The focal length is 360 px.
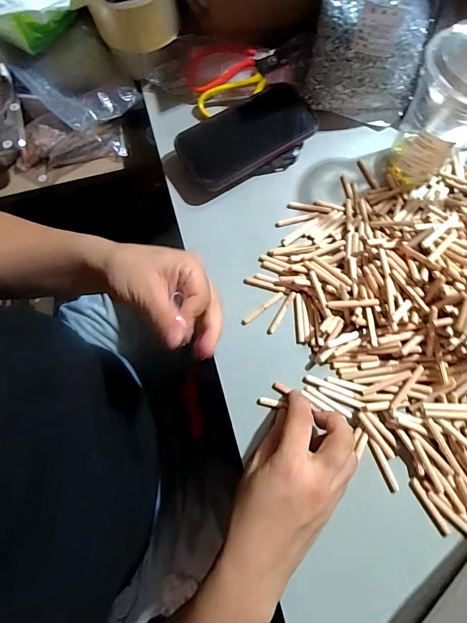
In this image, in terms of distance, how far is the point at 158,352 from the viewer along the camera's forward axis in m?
0.607

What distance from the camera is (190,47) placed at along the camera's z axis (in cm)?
39.8

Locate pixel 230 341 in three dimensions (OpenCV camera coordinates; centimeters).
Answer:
(0.1, 2.4, 38.4)

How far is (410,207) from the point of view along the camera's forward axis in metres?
0.368

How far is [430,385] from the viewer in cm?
33.9

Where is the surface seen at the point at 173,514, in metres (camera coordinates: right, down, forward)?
(-0.068, 0.249, 0.538)

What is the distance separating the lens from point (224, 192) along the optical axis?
403 mm

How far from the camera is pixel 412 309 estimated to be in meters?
0.329

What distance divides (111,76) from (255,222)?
28.8 cm

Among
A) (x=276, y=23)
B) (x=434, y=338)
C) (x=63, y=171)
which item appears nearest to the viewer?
(x=434, y=338)

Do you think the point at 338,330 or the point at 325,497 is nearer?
the point at 325,497

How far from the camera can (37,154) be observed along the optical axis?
48.4cm

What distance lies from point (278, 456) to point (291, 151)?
313 millimetres

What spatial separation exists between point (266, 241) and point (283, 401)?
166 mm

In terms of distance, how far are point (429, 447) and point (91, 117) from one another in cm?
50.9

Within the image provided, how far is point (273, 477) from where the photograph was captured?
0.987 feet

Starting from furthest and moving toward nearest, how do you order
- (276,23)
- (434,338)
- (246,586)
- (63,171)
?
(63,171) > (276,23) > (434,338) > (246,586)

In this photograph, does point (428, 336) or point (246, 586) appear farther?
point (428, 336)

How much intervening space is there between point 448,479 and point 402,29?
1.419ft

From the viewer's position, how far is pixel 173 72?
418 millimetres

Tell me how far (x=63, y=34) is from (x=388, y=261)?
1.545 feet

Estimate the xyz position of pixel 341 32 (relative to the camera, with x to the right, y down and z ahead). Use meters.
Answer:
(0.114, -0.294, 0.317)

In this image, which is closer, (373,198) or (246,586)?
(246,586)
